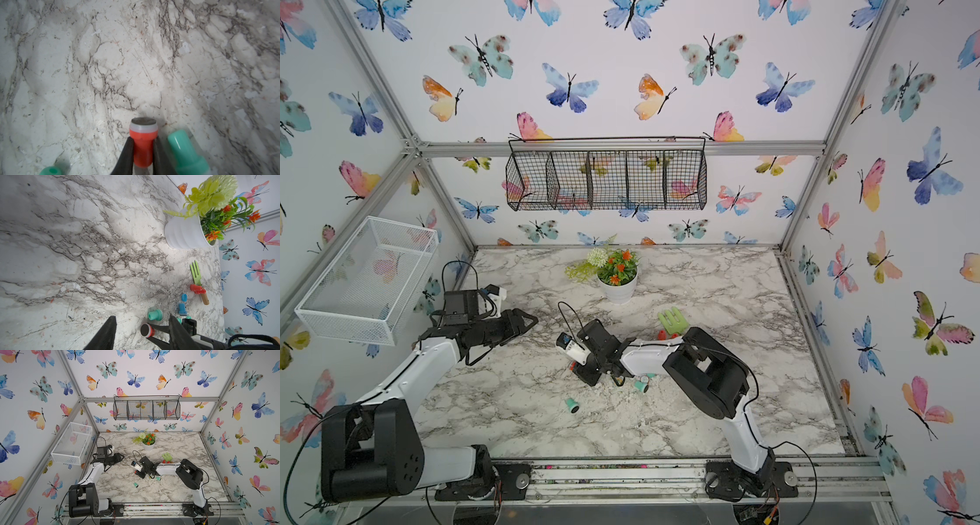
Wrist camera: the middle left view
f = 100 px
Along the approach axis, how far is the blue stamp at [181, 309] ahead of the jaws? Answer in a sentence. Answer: The fingertips would draw level with the blue stamp at [181, 309] after a forward move of 168 mm.
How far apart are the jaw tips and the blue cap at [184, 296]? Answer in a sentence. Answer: Measured at the fingertips, my distance to the blue cap at [184, 296] is 320 mm.
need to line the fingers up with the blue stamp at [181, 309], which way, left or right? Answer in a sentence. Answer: For alignment with the blue stamp at [181, 309], the direction of travel is right.
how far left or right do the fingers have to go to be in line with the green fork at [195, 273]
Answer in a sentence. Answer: To be in line with the green fork at [195, 273], the fingertips should slide 239 mm to the right.
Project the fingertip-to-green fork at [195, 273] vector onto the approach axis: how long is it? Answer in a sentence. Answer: The forward offset of the green fork at [195, 273] from the gripper's fingertips along the approach axis is 307 mm.
